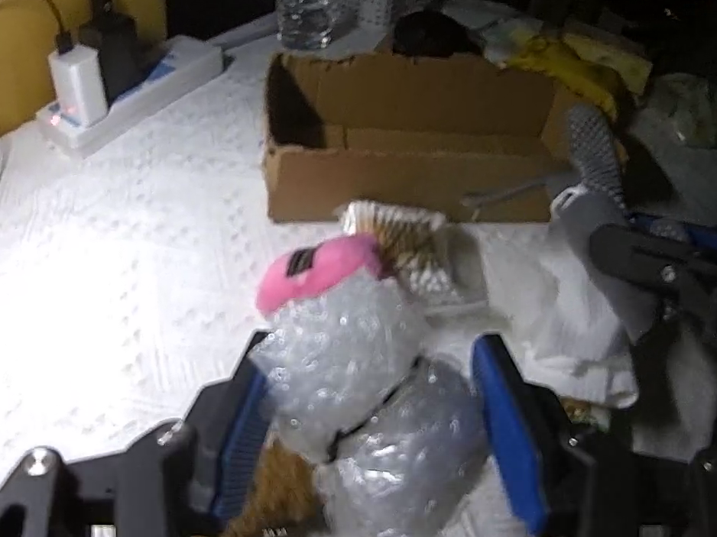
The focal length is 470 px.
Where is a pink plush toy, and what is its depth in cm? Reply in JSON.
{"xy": [298, 274], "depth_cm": 23.6}
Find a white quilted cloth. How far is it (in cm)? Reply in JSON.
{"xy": [119, 267], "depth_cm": 26.5}
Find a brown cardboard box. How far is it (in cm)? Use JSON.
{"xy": [378, 126], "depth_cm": 40.3}
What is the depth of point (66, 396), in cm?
20.0
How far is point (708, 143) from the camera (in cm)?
50.2
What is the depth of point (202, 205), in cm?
31.5
